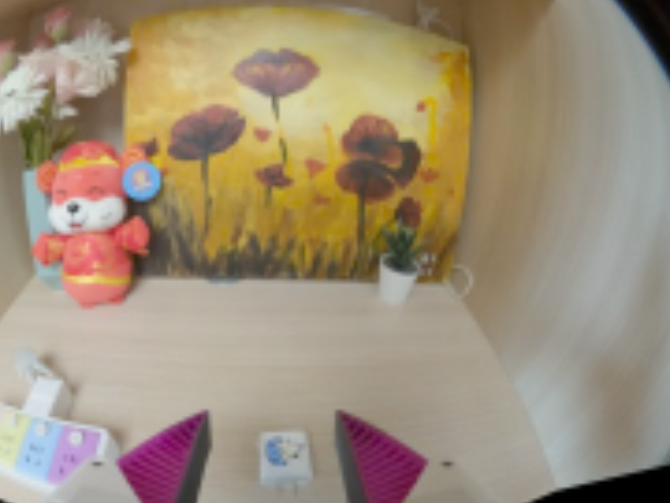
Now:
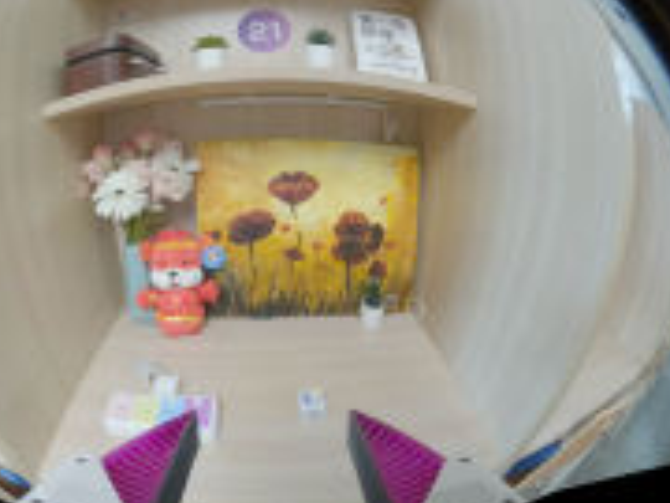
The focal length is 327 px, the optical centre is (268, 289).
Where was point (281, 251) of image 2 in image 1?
[252, 172]
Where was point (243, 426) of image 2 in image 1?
hidden
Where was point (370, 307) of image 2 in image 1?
[394, 271]
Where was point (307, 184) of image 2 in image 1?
[298, 67]
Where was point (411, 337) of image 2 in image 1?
[453, 323]
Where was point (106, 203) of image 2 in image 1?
out of view
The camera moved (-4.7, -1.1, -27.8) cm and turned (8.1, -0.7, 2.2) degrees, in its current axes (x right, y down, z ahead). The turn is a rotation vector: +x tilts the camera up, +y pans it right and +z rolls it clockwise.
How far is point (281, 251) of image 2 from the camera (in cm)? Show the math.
In image 1: (252, 172)
Lens distortion: small
With the camera's turn undone = (252, 172) rotated by (-8.1, 0.7, -2.2) degrees = (253, 223)
Shift in x = 253 - 281 = -28 px
Pixels from centre = 253 - 268 = -15 px
Depth = (focal length * move right - pixels from centre * move ahead) / shift = (327 * (-4.7) - (-15) * (-27.8)) / (-28) = (-1536.9 - 417) / (-28) = -1953.9 / (-28) = 69.8 cm
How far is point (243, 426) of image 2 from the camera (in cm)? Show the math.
In image 1: hidden, so can't triangulate
Estimated depth ≈ 48.4 cm
